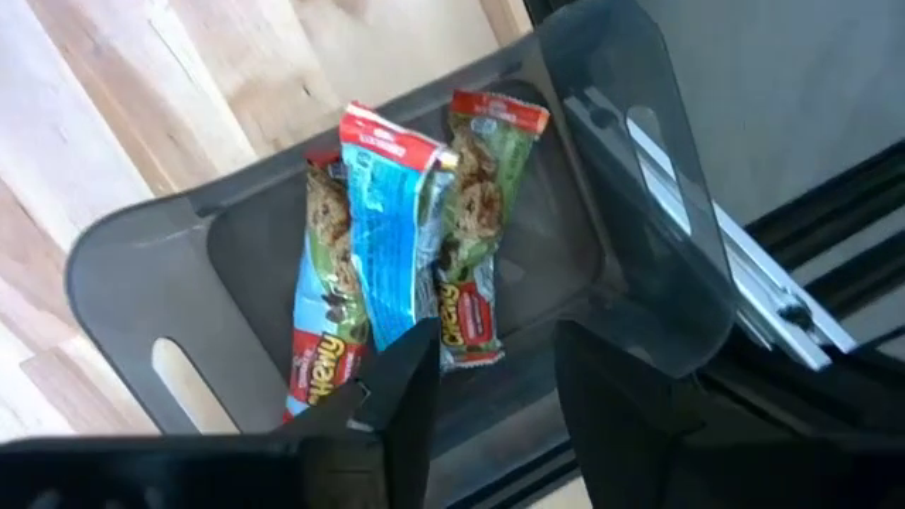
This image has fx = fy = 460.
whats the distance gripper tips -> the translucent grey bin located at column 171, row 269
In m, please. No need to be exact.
0.13

